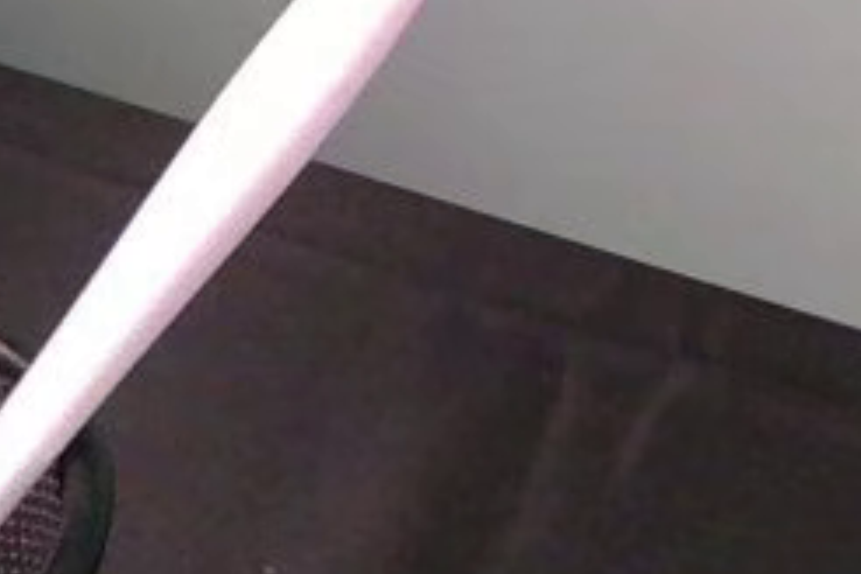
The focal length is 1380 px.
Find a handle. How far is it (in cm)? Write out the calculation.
Pixel: (320, 54)
Opposite edges: (112, 245), (186, 303)
Size in the image = sqrt((186 - 112)^2 + (303 - 245)^2) = 94 px
Real size ≈ 1.1 cm
Depth = focal length * real size / size in the image = 1380 * 1.1 / 94 = 16.1 cm
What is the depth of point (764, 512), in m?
0.330
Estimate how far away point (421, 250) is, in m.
0.398
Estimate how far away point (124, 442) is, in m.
0.327
